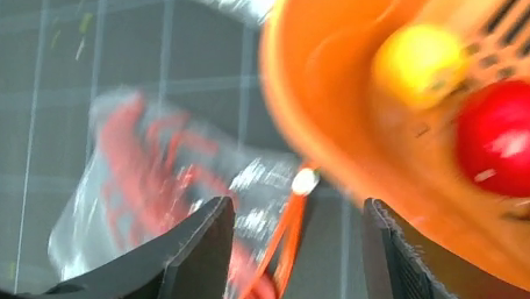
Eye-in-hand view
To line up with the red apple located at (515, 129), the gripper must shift right.
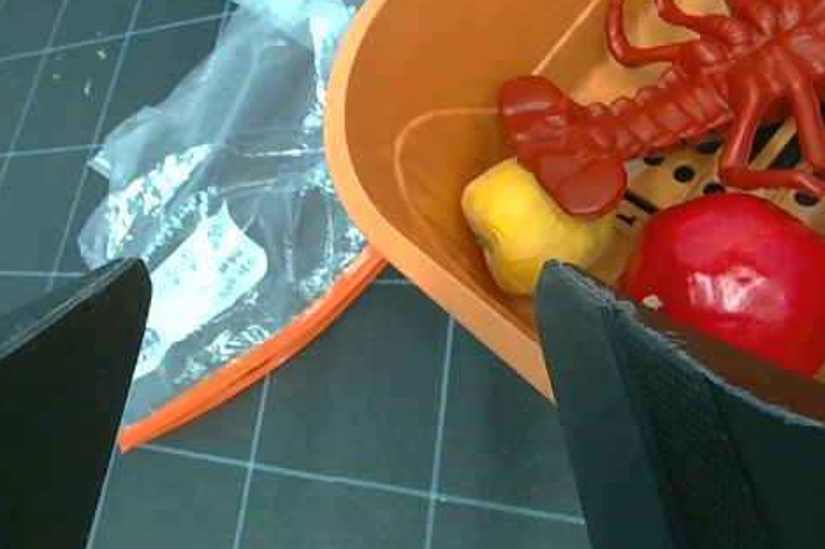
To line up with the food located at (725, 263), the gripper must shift right.
